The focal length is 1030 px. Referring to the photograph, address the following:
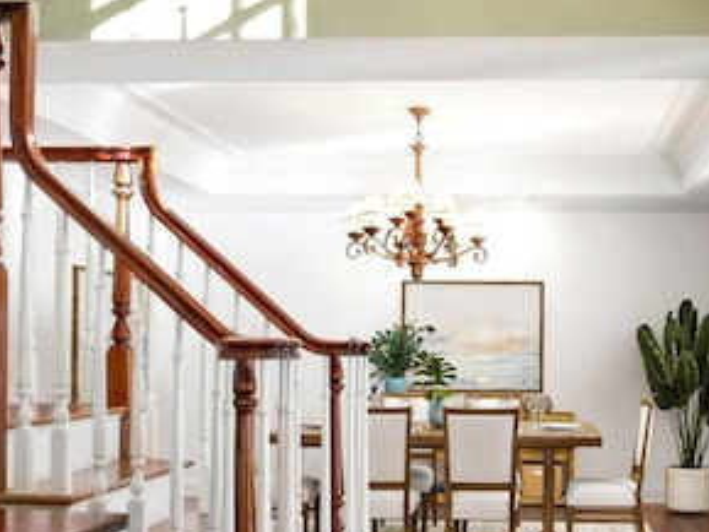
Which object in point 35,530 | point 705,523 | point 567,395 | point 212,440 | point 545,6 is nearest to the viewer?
point 35,530

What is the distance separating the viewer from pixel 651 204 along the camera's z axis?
25.8 feet

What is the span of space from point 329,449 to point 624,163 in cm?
469

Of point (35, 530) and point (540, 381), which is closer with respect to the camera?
point (35, 530)

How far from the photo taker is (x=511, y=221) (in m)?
8.38

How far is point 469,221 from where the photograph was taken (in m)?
6.32

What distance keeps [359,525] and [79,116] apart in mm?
3352

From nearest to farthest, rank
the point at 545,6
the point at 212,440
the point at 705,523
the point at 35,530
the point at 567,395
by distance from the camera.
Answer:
the point at 35,530 → the point at 212,440 → the point at 545,6 → the point at 705,523 → the point at 567,395

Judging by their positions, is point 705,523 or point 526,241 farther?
point 526,241

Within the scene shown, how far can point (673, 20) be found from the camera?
3.76 metres

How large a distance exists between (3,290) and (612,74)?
254cm

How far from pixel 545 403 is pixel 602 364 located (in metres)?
1.18

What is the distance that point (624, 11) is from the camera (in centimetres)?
379

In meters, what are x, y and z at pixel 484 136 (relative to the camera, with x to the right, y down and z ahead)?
(0.92, -0.90, 7.26)

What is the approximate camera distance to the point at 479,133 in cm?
719

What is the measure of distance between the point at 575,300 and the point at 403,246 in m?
2.32

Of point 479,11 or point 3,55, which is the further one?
point 479,11

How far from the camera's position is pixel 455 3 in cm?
390

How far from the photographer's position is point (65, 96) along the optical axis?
19.7 ft

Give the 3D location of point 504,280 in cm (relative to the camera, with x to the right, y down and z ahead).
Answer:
(122, 12, 834)

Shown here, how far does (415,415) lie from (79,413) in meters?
3.84

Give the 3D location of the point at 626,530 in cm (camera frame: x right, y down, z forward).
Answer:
(183, 178, 661)

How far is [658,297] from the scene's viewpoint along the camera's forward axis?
26.6ft
